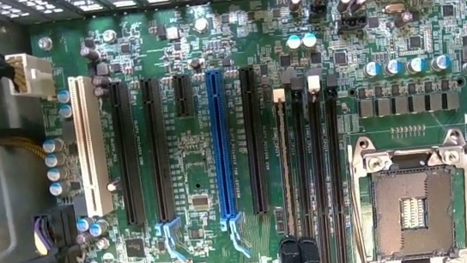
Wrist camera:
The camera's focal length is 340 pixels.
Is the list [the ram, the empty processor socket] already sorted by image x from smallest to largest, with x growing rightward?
Yes
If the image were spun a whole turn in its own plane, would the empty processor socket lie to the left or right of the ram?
Right
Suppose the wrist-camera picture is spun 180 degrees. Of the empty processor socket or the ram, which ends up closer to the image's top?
The empty processor socket
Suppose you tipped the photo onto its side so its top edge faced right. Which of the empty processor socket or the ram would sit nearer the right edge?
The ram
